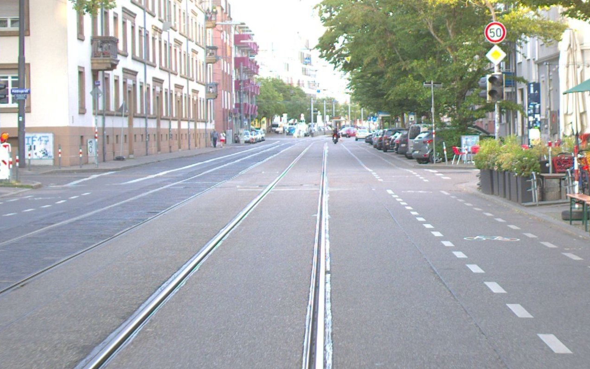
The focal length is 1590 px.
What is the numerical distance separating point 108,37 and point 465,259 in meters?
55.7

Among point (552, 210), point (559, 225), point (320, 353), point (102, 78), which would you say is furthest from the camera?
point (102, 78)

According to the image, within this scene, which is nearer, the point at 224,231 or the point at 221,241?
the point at 221,241

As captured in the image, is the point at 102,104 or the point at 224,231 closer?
the point at 224,231

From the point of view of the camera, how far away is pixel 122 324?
12.8 metres

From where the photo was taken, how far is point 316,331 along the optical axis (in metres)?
12.2

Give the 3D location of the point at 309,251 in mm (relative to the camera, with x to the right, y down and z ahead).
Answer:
(181, 841, 19976)

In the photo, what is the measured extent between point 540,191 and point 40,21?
38469 millimetres

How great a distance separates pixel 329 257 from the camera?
19245 mm

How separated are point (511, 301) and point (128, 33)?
221ft

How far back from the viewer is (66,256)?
65.2 ft

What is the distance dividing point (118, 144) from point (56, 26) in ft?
36.2

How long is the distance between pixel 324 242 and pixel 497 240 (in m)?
2.50

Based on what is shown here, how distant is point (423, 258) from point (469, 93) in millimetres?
48700

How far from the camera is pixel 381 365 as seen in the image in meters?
10.4

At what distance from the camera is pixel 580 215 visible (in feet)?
87.4

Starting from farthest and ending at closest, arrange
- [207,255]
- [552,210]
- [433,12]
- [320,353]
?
[433,12]
[552,210]
[207,255]
[320,353]

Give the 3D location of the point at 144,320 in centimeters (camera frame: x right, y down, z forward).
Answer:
(-123, 111, 1313)

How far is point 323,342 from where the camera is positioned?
11.8 m

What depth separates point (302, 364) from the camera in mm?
10351

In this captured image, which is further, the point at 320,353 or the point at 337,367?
the point at 320,353

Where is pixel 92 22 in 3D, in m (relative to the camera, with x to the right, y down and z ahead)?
(-8.77, -6.95, 69.01)

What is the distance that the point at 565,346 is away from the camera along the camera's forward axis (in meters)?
11.4
